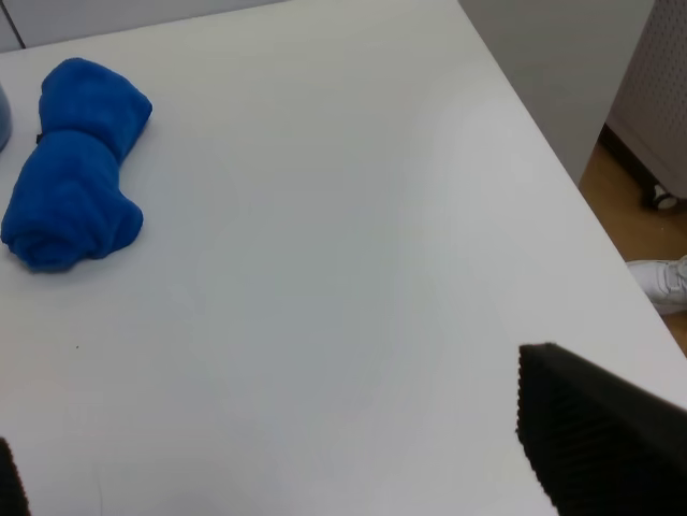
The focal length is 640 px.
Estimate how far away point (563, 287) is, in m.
0.36
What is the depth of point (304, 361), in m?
0.34
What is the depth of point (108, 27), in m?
0.55
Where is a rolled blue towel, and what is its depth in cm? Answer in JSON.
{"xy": [73, 210], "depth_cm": 36.0}
